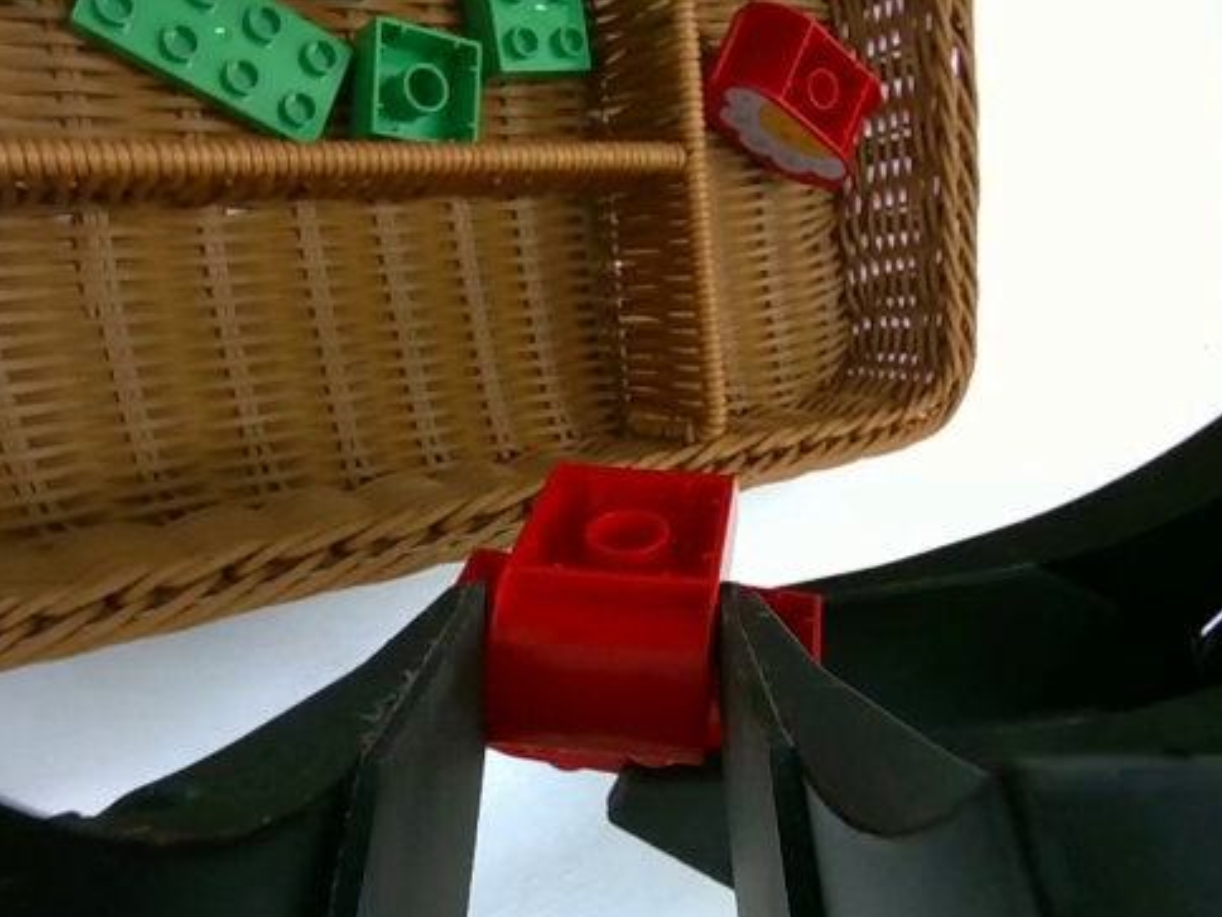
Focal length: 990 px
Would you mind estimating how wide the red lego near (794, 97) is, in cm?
5.5 cm
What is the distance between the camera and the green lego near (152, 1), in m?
0.248 m
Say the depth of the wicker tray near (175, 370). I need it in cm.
27.1 cm
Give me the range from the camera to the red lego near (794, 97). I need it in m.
0.333 m
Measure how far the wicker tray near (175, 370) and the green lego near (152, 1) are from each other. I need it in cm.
9.4 cm
